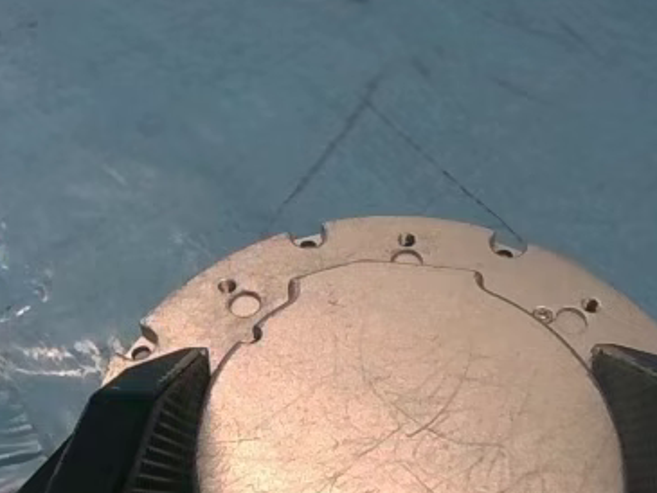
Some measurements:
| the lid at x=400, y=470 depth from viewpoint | 8.9 cm |
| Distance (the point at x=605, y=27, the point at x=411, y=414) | 20.0 cm |
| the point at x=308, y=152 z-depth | 20.1 cm |
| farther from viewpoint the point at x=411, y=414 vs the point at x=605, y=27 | The point at x=605, y=27 |
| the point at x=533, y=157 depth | 20.2 cm |
